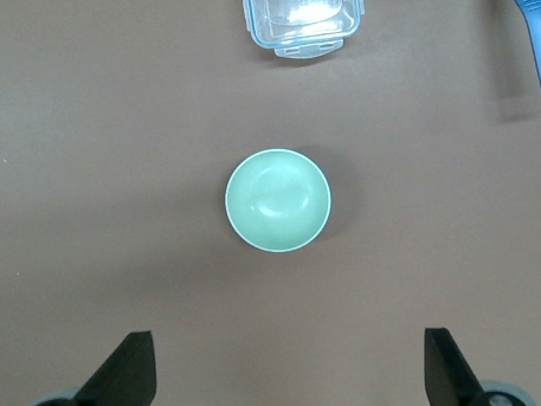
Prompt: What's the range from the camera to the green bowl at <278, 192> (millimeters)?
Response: 626 millimeters

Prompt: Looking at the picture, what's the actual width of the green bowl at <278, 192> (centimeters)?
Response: 13.9 centimeters

